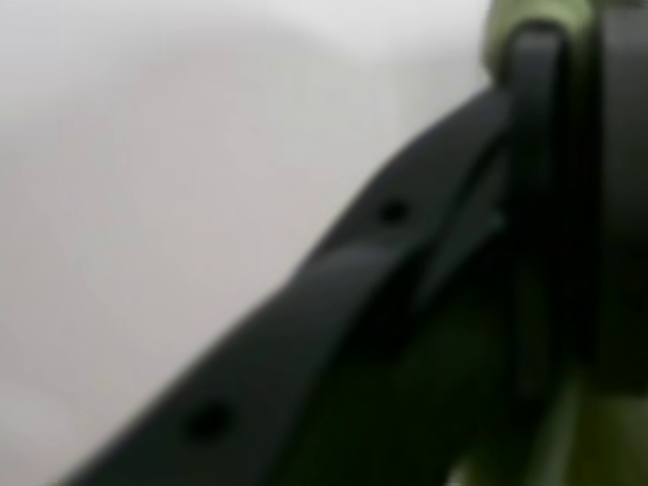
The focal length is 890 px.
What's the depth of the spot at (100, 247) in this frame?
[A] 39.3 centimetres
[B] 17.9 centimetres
[B] 17.9 centimetres

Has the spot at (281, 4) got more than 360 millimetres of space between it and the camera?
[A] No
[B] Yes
[A] No

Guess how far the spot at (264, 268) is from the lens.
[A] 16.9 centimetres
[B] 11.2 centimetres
[A] 16.9 centimetres

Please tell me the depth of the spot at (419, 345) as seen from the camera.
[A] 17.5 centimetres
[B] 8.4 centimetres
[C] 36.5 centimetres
[B] 8.4 centimetres

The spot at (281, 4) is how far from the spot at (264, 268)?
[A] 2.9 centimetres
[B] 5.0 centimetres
[B] 5.0 centimetres

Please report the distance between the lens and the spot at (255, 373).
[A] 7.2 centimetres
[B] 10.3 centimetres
[A] 7.2 centimetres

